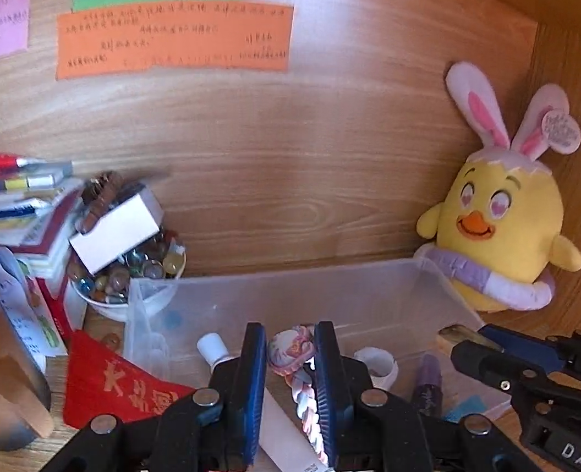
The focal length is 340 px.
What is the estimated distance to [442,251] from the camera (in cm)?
32.1

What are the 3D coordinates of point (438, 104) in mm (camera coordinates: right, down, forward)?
(165, -148, 331)

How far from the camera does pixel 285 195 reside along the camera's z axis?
34.9 cm

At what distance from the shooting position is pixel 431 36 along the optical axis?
0.931 feet

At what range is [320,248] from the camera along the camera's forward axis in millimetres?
397

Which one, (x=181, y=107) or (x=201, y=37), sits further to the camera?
(x=181, y=107)

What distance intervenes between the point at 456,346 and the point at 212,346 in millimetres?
177

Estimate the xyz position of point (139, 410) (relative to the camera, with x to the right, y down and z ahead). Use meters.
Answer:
(-0.078, 0.089, 0.144)

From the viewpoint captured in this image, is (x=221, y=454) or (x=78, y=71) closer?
(x=221, y=454)

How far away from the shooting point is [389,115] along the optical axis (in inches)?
12.88

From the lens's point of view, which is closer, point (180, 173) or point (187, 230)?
point (180, 173)

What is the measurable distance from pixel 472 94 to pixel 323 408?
13.89 inches

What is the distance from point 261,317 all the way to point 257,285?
38 mm

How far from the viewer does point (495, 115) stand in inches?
12.01

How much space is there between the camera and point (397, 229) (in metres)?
0.41

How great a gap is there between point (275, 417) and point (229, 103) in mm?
259

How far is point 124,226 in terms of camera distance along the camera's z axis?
0.786 feet

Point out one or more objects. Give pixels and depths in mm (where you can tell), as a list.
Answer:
- white cap [213, 347]: 248 mm
- small white round jar [377, 366]
- purple bottle [426, 385]: 232 mm
